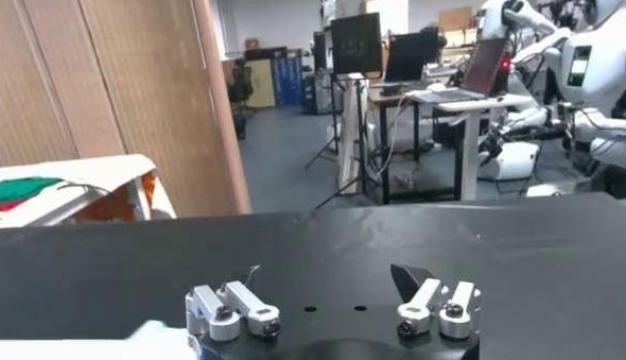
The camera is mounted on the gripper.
Work out how far the spot at (155, 98) is from the camera's viewpoint. I need it in m. Reply in plain English.
Somewhere near 2.09 meters.
Quick sanity check: the spot at (133, 126) more than 4 meters out from the camera? Reply YES or NO.
NO
Find the distance between the spot at (21, 215) and the camera. I need it in m. Reply in plain English.
Depth: 0.86 meters.
distance camera the spot at (622, 126)
I need it in m. Reply in plain English.
Maybe 1.45 meters.
Report the point-to-point distance between the spot at (360, 21) and the spot at (133, 126). I need it in m. Reply in plain English.
Looks like 1.63 meters.
Which one is less deep in the scene, the spot at (360, 21) or the spot at (584, 137)? Reply in plain English.
Should be the spot at (584, 137).
